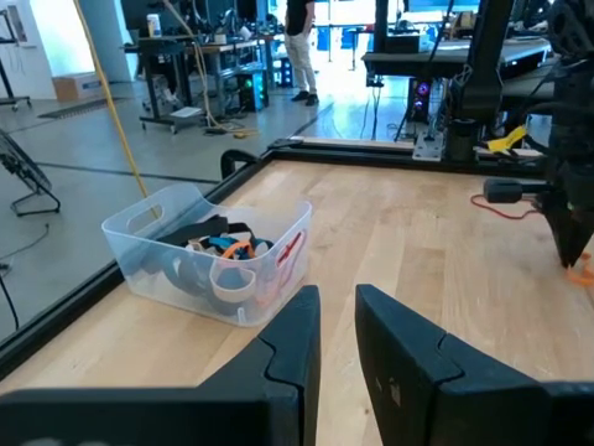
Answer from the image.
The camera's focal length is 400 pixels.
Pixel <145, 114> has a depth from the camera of 481.9 cm.
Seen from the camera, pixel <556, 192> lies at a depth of 43.3 cm.
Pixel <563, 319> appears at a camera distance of 37.3 cm.
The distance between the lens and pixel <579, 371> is 31.7 cm.
